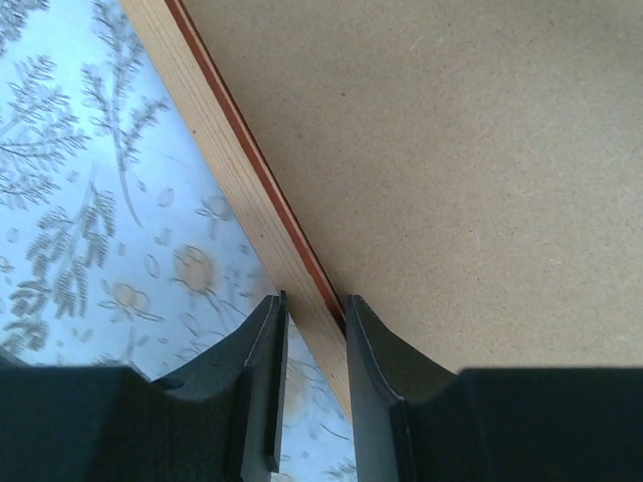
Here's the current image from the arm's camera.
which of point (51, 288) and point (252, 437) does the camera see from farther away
point (51, 288)
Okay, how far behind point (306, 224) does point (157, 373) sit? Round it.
0.04 m
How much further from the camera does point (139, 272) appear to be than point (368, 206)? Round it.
0.04 m
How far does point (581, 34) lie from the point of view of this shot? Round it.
0.11 m
